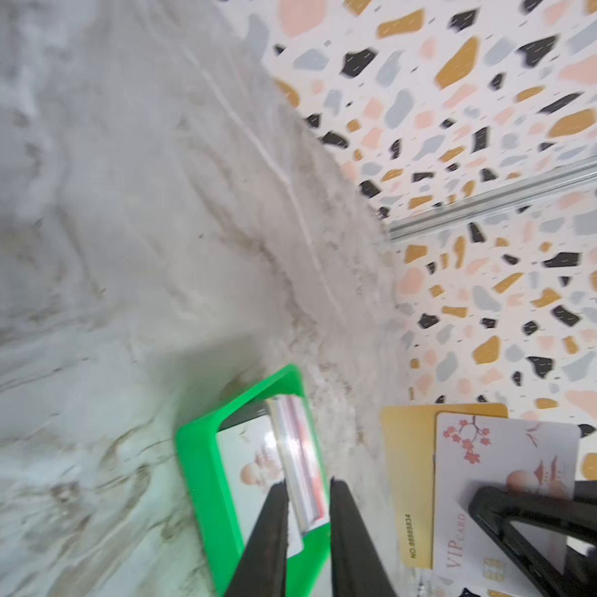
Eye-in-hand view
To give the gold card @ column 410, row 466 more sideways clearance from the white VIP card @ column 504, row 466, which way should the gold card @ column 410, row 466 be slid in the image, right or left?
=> Left.
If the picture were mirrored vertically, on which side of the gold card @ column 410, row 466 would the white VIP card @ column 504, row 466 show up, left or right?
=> Right.
